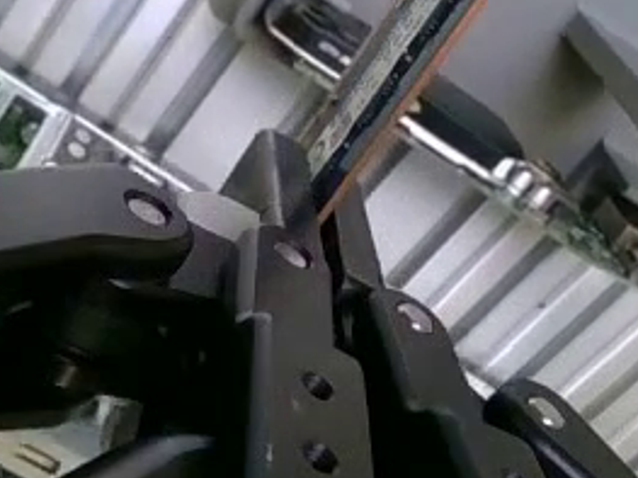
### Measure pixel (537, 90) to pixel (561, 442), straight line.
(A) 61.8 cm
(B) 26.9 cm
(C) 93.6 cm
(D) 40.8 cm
(B) 26.9 cm

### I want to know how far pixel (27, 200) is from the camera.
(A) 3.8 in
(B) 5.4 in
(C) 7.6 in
(A) 3.8 in

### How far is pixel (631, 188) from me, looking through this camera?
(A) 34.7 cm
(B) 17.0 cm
(A) 34.7 cm

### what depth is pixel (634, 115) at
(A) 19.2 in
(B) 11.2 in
(B) 11.2 in

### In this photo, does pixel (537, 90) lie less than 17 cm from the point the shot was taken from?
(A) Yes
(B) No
(B) No

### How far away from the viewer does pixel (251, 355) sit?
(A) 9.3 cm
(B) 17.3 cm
(A) 9.3 cm

